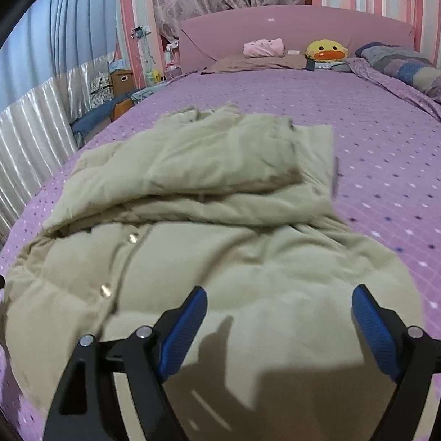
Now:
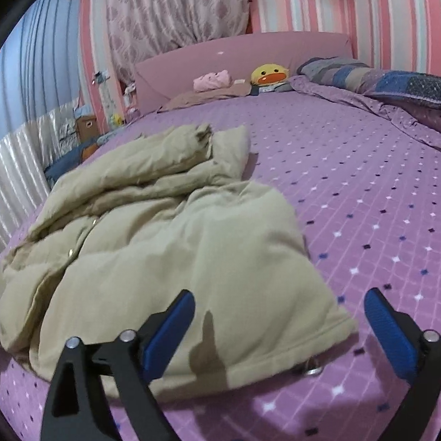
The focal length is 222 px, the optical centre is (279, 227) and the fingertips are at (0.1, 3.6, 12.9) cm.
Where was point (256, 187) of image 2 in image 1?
[376, 250]
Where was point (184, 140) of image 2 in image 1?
[274, 148]
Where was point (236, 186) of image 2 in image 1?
[347, 238]
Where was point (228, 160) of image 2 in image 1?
[322, 179]
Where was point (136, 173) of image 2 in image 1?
[199, 184]
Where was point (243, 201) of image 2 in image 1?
[365, 272]
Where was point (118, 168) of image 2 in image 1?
[170, 171]
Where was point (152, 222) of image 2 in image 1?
[228, 264]
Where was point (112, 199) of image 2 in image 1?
[160, 213]
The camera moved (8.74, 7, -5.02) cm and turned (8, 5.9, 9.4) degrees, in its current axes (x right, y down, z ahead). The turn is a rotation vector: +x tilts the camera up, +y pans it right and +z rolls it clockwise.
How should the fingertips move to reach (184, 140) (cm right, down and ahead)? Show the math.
Same point in image 1: (274, 148)
Lens distortion: too large to triangulate
Depth ≈ 25.8 cm
Right of the camera ≈ -12.6 cm
Down from the camera ≈ -11.5 cm
From the fingertips = (right, down, depth) - fingertips = (-12.6, -11.5, 25.8) - (0.1, 3.6, 12.9) = (-12.7, -15.1, 12.9) cm
Is that point where the fingertips would close? no
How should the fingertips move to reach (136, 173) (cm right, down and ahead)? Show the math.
Same point in image 1: (199, 184)
Lens distortion: too large to triangulate
Depth ≈ 23.4 cm
Right of the camera ≈ -18.3 cm
Down from the camera ≈ -6.9 cm
From the fingertips = (right, down, depth) - fingertips = (-18.3, -6.9, 23.4) - (0.1, 3.6, 12.9) = (-18.4, -10.5, 10.5) cm
Is that point where the fingertips would close? no
